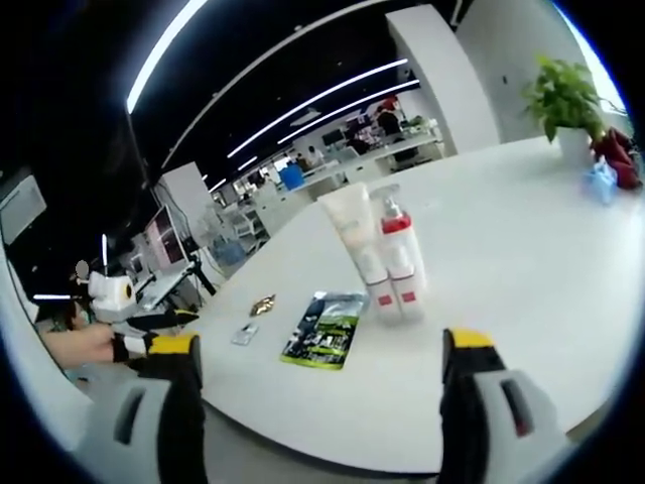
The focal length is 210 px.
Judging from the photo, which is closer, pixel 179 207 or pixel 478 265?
pixel 478 265

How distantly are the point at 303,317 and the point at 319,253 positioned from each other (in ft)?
0.807

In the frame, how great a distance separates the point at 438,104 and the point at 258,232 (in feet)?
11.048

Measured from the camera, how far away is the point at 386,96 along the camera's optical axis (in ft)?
15.335

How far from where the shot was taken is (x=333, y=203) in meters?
0.251

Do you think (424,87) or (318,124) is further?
(318,124)

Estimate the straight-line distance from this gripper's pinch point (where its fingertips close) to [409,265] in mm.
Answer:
125

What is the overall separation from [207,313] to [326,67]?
4.043 metres

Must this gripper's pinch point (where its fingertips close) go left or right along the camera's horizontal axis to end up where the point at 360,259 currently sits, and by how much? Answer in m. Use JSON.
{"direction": "right", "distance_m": 0.035}

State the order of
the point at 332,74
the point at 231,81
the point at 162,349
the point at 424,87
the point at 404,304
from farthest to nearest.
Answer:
the point at 332,74 > the point at 231,81 > the point at 424,87 > the point at 404,304 > the point at 162,349

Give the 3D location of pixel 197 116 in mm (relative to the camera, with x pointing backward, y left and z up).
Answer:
(-2579, 2018, 2038)

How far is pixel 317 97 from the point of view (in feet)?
13.058

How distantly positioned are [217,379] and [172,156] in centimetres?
486.3

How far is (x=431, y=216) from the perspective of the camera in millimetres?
468

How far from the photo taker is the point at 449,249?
331 mm

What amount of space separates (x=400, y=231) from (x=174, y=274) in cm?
78.4

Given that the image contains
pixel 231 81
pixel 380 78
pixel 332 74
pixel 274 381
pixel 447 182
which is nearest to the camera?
pixel 274 381

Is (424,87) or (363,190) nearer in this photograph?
(363,190)

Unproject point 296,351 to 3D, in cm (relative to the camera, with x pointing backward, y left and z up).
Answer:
(-29.0, 3.6, -16.9)

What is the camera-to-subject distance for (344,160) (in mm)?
3522

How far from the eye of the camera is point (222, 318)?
0.497 metres

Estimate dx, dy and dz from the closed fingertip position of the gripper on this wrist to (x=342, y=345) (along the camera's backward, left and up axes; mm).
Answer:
(-138, -19, -89)

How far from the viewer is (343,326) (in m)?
0.299

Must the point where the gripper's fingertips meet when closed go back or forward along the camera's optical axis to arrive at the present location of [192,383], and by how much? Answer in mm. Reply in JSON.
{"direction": "back", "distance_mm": 69}

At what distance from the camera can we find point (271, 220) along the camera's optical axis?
10.153ft

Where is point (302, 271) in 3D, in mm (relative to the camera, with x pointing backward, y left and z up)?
(-532, 44, -78)

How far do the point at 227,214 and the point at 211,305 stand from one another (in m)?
3.301
